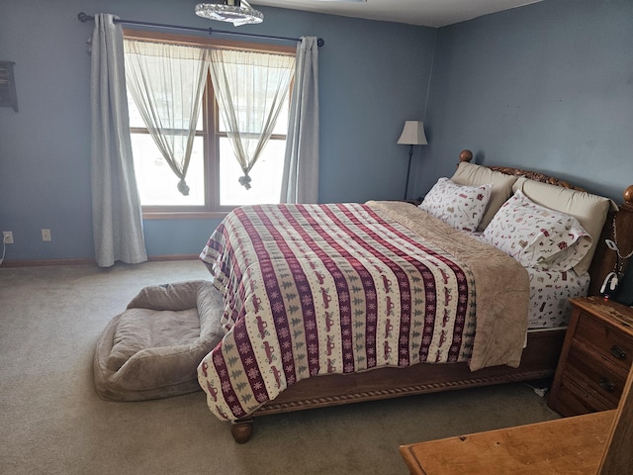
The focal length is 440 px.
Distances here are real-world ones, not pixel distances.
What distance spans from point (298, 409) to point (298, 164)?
2.58 meters

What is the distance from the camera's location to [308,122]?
4.18 m

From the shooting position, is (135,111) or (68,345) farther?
(135,111)

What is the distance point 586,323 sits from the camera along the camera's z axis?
222cm

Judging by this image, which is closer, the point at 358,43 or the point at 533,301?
the point at 533,301

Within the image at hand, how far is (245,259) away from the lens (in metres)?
2.32

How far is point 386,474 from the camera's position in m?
1.93

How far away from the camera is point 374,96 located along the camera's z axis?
4.39m

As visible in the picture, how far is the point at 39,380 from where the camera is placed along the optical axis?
239cm

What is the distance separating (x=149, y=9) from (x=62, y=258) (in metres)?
2.28

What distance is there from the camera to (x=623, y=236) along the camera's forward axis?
242cm

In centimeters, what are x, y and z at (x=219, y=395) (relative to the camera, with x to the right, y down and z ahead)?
(-43, 70, 196)

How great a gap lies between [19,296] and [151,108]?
182 centimetres

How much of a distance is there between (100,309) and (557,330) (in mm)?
3019

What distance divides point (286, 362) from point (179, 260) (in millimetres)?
2571

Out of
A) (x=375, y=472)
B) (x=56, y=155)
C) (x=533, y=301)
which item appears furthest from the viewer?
(x=56, y=155)

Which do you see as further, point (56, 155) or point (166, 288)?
point (56, 155)

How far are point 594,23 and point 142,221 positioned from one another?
3.77 m

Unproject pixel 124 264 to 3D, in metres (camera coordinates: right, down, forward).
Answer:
(-1.76, 0.25, 4.03)

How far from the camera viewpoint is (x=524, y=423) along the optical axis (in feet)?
7.52

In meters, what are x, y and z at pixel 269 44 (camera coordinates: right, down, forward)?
(-0.42, -1.74, 3.96)

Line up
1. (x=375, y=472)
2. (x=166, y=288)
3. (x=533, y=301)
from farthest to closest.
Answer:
(x=166, y=288), (x=533, y=301), (x=375, y=472)

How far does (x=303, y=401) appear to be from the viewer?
7.00 feet
